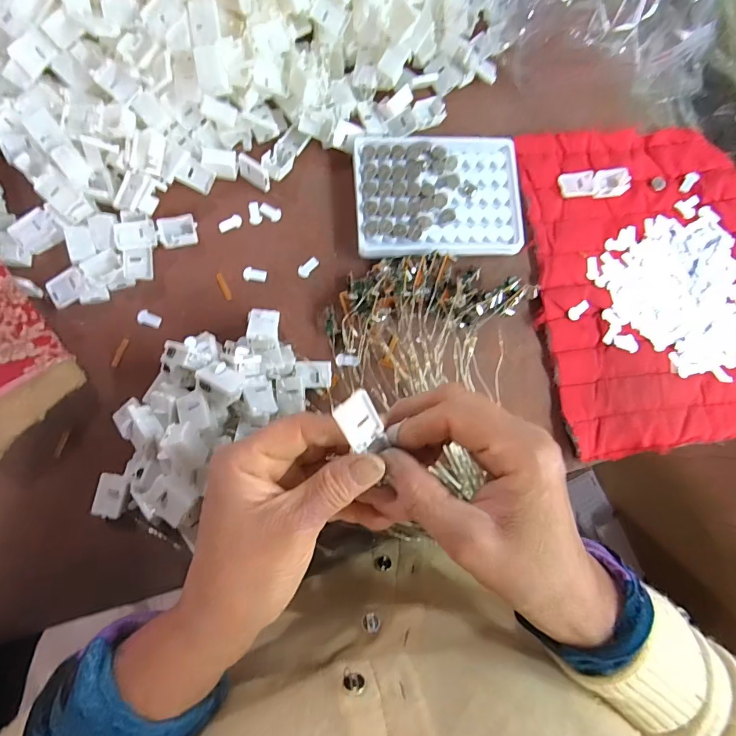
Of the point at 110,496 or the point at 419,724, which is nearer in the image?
the point at 419,724

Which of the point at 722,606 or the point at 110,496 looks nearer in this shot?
the point at 110,496

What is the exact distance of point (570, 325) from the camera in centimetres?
35.2

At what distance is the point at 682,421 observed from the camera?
13.83 inches

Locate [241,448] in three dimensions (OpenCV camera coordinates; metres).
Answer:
(-0.061, 0.039, 0.211)

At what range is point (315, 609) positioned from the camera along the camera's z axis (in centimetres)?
31.7

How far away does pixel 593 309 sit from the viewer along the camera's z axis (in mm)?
355

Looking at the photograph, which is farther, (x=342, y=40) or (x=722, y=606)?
(x=722, y=606)

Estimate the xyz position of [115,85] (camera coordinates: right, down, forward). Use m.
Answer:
(-0.183, -0.205, 0.315)

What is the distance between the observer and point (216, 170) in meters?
0.34

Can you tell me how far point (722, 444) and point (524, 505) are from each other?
62.0 centimetres

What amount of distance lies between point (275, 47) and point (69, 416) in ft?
1.01

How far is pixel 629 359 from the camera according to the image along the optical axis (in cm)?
35.4

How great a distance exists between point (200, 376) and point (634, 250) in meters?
0.36

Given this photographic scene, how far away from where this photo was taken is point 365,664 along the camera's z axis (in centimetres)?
24.3

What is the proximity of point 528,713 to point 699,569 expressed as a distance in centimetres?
75.9

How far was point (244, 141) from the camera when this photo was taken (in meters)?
0.35

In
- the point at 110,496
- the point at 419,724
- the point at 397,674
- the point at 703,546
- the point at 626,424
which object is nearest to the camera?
the point at 419,724

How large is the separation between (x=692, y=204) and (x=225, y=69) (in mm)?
394

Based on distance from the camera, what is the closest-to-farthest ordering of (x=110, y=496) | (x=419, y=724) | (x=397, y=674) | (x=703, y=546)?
(x=419, y=724)
(x=397, y=674)
(x=110, y=496)
(x=703, y=546)

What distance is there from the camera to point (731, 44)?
0.37m

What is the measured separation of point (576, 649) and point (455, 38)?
44.3 cm

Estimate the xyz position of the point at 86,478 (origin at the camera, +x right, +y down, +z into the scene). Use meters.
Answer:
(-0.197, 0.077, 0.305)
